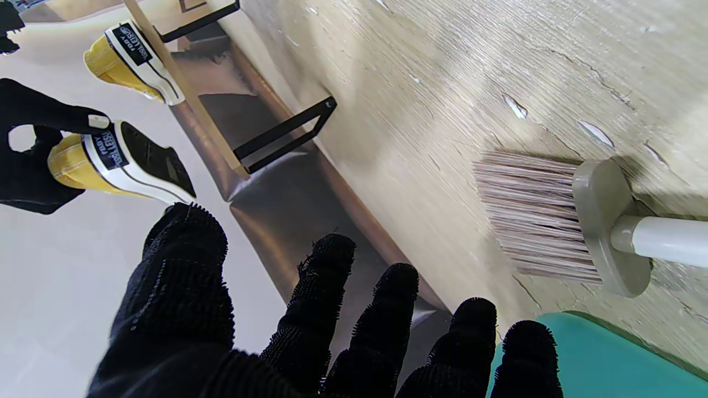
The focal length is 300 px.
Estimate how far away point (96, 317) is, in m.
0.494
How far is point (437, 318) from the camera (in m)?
0.475
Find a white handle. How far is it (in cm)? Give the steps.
Pixel: (664, 238)
Endpoints: (668, 260), (673, 219)
Size in pixels = √((673 − 668)² + (260 − 219)²) = 41 px
Real size ≈ 1.7 cm
Distance from the camera = focal length × real size ÷ size in pixels = 300 × 1.7 ÷ 41 = 12.4 cm
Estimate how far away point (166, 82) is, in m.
0.357
